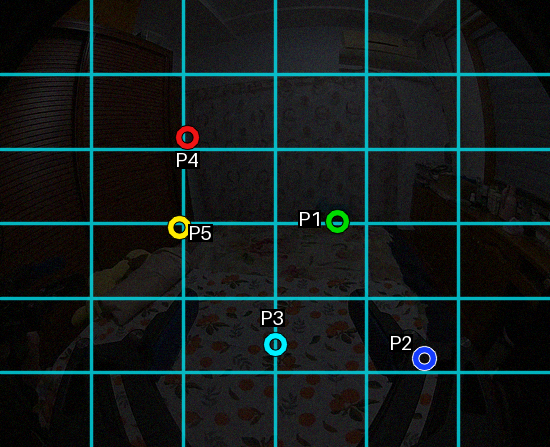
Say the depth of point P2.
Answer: Approximately 0.054 m.
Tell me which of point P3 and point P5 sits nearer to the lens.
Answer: Point P3 is in front.
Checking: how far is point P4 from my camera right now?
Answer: About 2.038 m from the camera.
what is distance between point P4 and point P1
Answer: Roughly 1.812 m in a straight line.
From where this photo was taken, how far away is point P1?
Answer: Depth: 1.854 m.
